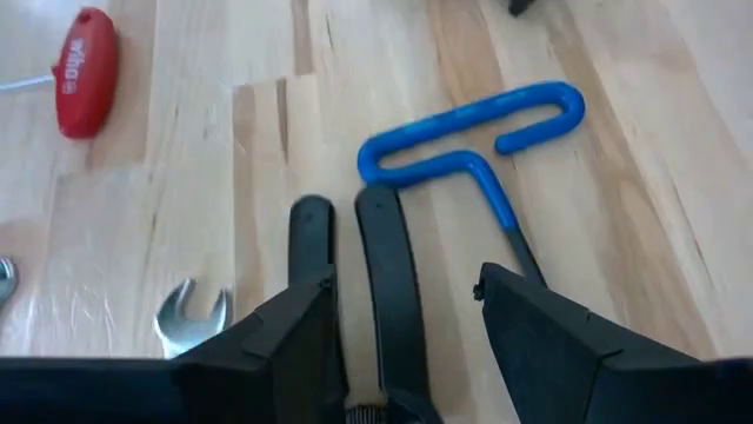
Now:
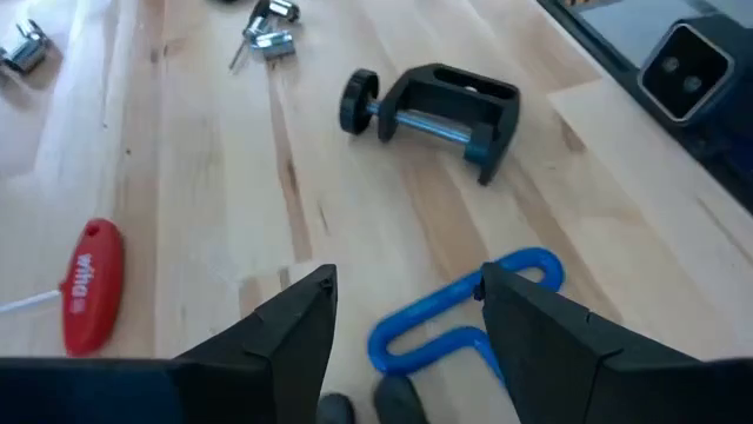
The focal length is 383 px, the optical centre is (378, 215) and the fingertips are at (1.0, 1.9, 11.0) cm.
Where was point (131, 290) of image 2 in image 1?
[125, 84]
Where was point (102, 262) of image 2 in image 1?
[95, 49]
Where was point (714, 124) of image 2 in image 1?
out of view
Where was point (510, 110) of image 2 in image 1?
out of view
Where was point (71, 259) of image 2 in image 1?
[64, 44]
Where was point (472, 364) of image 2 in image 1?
[465, 189]
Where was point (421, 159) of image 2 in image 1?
out of view
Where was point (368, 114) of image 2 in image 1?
out of view
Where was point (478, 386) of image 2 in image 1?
[466, 209]
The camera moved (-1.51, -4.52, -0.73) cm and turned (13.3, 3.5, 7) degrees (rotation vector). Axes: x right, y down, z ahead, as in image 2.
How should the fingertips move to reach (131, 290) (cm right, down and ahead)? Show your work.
In image 1: (125, 84)
Lens distortion: small
With the camera's turn undone = (125, 84) rotated by (-13.3, -3.5, -7) degrees = (93, 206)
Shift in y = 206 - 290 = -84 px
Pixels from centre = 206 - 215 = -9 px
Depth = (focal length * move down - pixels from centre * move ahead) / shift = (383 * (-4.52) - (-9) * (-0.73)) / (-84) = (-1731.16 - 6.57) / (-84) = -1737.73 / (-84) = 20.7 cm
Right of the camera: about -13.5 cm
Down from the camera: about 4.1 cm
From the fingertips = (right, down, depth) - fingertips = (-13.5, 4.1, 20.7) - (1.0, 1.9, 11.0) = (-14.5, 2.2, 9.7) cm
Between the fingers? no
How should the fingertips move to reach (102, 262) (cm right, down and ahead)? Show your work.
In image 1: (95, 49)
Lens distortion: small
With the camera's turn undone = (95, 49) rotated by (-13.3, -3.5, -7) degrees = (63, 177)
Shift in y = 177 - 262 = -85 px
Pixels from centre = 177 - 215 = -38 px
Depth = (focal length * move down - pixels from centre * move ahead) / shift = (383 * (-4.52) - (-38) * (-0.73)) / (-85) = (-1731.16 - 27.74) / (-85) = -1758.9 / (-85) = 20.7 cm
Right of the camera: about -15.1 cm
Down from the camera: about 2.6 cm
From the fingertips = (right, down, depth) - fingertips = (-15.1, 2.6, 20.7) - (1.0, 1.9, 11.0) = (-16.1, 0.7, 9.7) cm
Between the fingers? no
